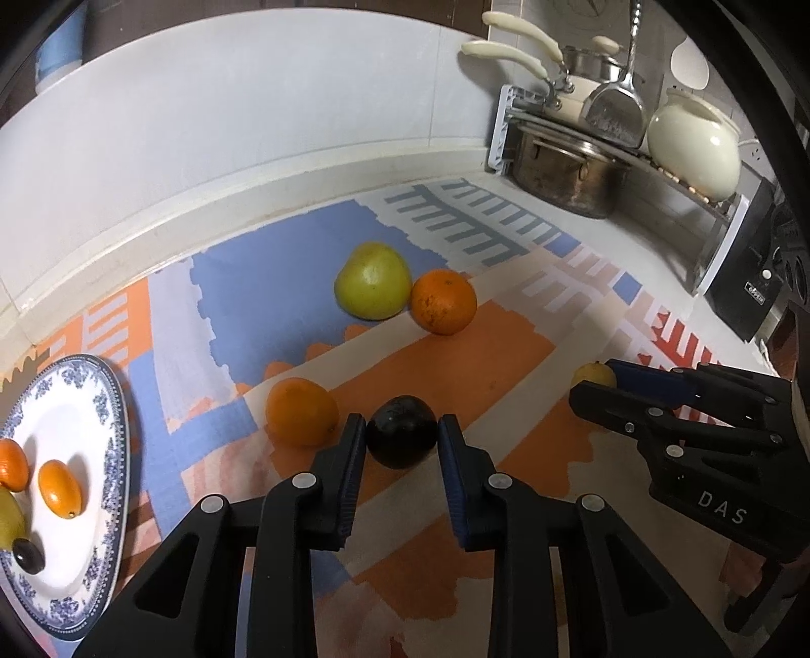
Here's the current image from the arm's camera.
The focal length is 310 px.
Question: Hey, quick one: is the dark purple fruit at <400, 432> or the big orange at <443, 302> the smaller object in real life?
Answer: The dark purple fruit.

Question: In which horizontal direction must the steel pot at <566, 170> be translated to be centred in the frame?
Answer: Left.

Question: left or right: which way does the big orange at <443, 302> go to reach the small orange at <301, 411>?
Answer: Left.

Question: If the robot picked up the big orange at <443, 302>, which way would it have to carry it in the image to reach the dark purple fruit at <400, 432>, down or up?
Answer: Down.

